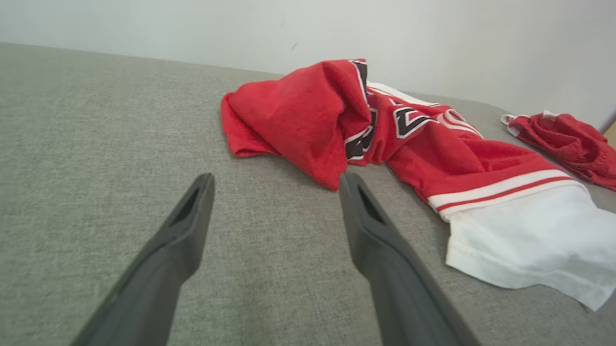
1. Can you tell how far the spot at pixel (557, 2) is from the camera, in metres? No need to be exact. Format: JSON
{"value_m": 0.77}
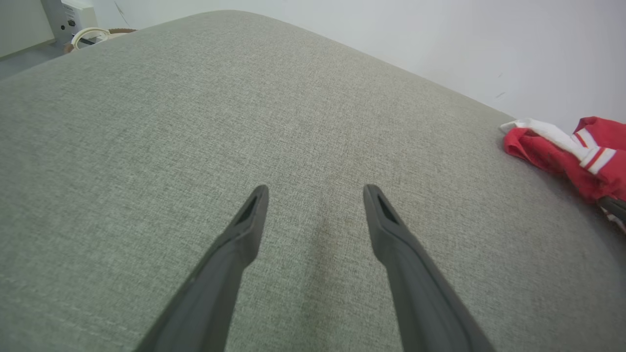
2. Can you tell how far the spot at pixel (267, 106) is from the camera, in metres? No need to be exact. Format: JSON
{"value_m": 0.20}
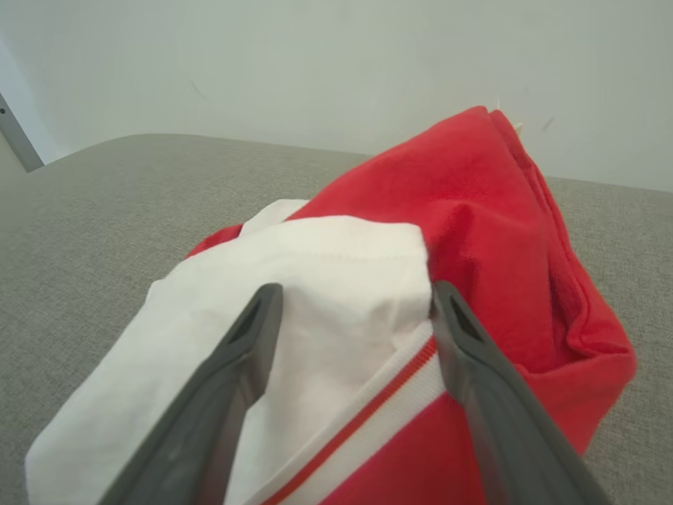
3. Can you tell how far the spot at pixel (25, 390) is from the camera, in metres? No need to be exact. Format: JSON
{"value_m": 0.19}
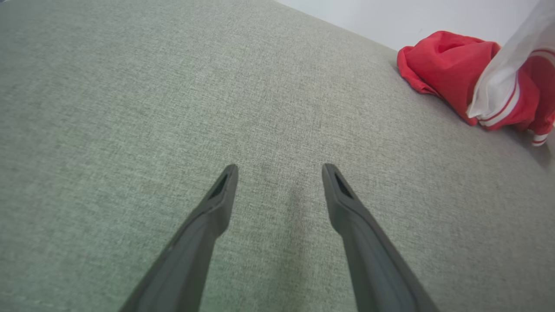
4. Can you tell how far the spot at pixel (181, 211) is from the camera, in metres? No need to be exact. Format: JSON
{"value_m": 0.11}
